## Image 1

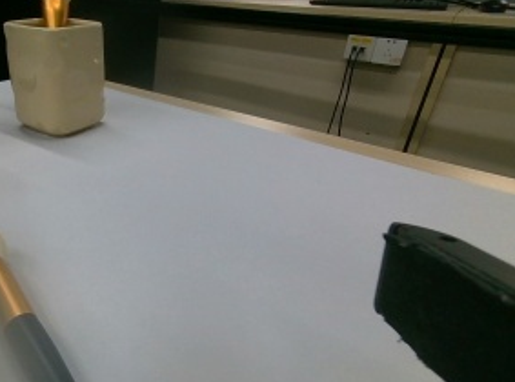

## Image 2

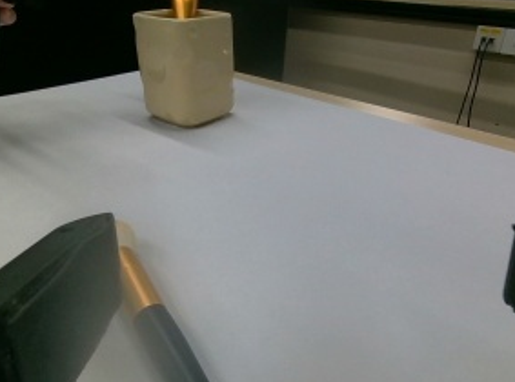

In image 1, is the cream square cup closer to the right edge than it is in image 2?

No

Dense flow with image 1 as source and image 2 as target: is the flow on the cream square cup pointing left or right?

Right

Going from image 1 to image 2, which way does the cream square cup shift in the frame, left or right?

Right

